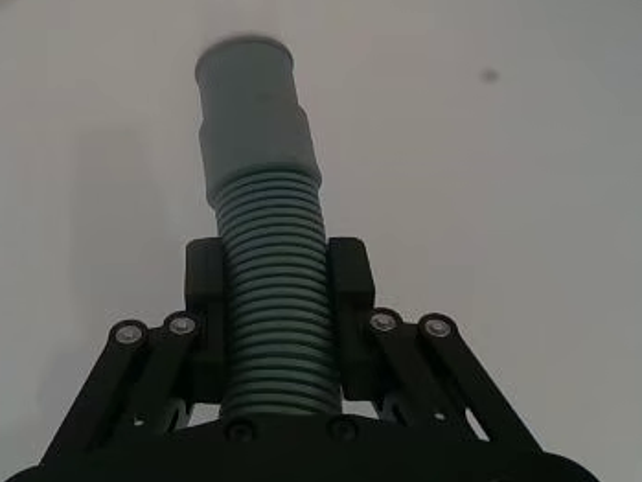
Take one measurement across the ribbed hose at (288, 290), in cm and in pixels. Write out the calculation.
Actual size ≈ 2.1 cm
Edges: (231, 293), (326, 289)
Apparent size = √((326 − 231)² + (293 − 289)²) = 95 px
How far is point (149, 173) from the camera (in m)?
0.238
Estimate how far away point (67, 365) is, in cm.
19.7
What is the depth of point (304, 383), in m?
0.144
